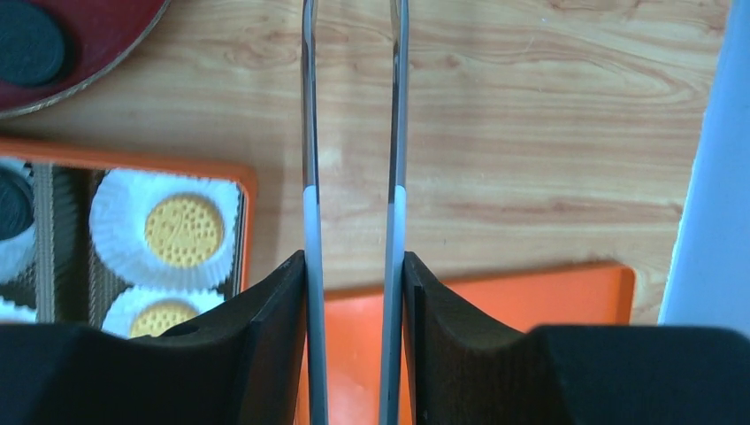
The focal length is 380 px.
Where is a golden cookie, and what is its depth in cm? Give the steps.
Pixel: (183, 221)
Opposite edges: (157, 257), (211, 203)
Apparent size = sqrt((211 - 157)^2 + (257 - 203)^2) = 76 px
True size ≈ 5.1 cm
Distance from the camera = focal length * true size / apparent size = 380 * 5.1 / 76 = 25.5 cm
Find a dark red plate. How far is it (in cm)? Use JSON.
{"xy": [108, 26], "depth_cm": 22.4}
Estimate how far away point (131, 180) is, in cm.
23.7
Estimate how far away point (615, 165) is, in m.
0.341
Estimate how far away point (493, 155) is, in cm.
31.0
